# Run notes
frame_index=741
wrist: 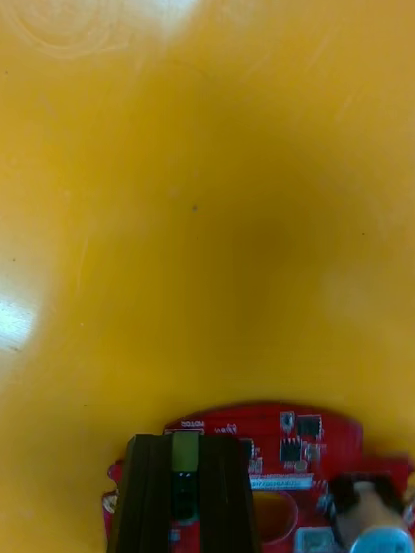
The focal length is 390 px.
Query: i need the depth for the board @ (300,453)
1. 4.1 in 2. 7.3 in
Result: 1
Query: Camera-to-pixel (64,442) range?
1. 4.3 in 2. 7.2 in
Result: 1
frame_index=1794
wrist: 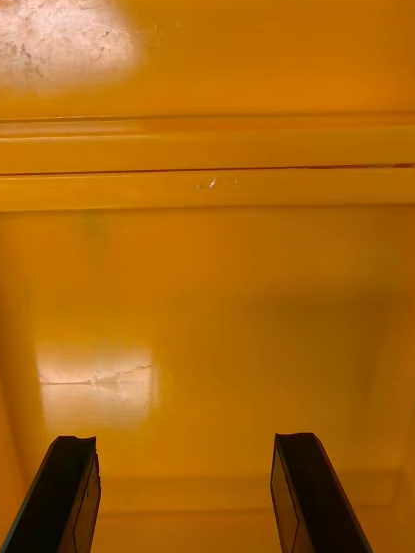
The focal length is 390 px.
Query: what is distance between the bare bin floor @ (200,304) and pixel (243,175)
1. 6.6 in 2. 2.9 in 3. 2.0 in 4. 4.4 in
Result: 4
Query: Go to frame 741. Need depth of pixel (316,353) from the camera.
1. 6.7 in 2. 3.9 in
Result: 2
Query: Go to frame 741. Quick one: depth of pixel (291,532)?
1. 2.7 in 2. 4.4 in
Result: 2
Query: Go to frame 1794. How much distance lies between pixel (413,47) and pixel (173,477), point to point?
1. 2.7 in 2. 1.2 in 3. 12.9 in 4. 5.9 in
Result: 3
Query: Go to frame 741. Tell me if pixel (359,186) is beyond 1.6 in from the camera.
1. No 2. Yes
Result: 2
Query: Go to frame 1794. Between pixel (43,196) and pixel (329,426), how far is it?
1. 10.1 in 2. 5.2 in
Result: 1
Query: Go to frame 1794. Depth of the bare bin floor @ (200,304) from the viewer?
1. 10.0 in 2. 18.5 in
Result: 1
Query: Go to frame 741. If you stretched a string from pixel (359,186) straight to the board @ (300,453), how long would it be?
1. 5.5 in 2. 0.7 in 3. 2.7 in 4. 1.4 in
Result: 3
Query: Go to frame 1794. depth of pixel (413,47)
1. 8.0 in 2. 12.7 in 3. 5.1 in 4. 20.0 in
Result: 1
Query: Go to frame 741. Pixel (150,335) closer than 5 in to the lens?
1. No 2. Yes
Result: 2
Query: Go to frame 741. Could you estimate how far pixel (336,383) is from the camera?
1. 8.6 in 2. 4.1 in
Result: 2
